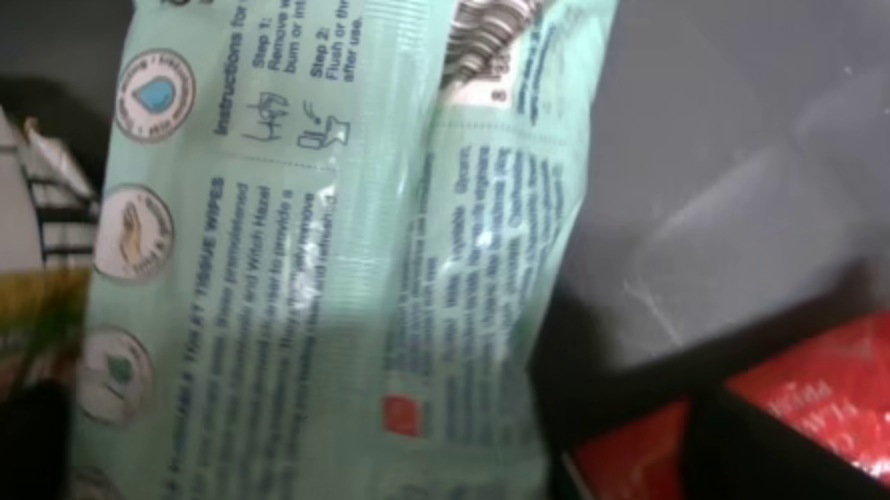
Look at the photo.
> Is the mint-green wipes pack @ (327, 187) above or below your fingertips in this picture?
above
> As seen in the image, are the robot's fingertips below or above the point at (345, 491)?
above
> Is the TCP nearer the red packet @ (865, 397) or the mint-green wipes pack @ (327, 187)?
the mint-green wipes pack
